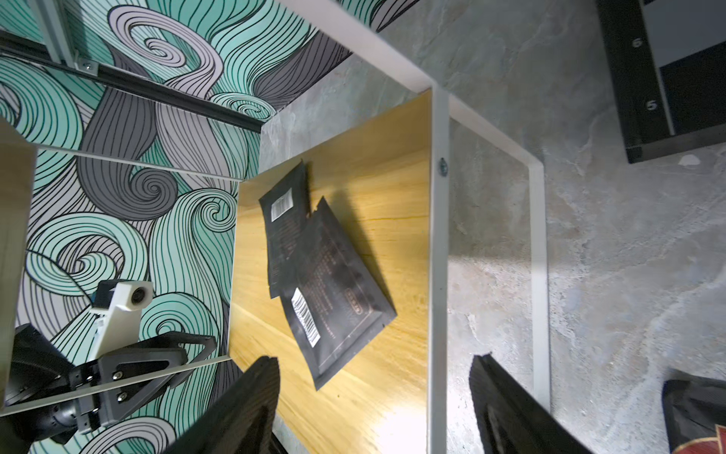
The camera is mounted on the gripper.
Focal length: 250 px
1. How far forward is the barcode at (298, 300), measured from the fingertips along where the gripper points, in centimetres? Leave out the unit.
7.7
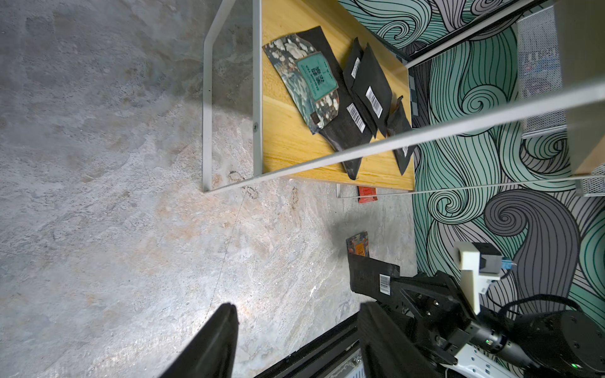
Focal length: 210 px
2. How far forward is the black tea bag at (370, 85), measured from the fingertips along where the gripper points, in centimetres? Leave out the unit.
22.2
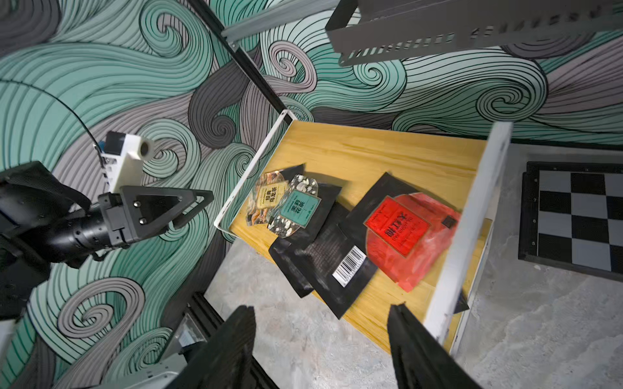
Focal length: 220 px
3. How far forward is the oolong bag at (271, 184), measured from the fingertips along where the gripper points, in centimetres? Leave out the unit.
22.6
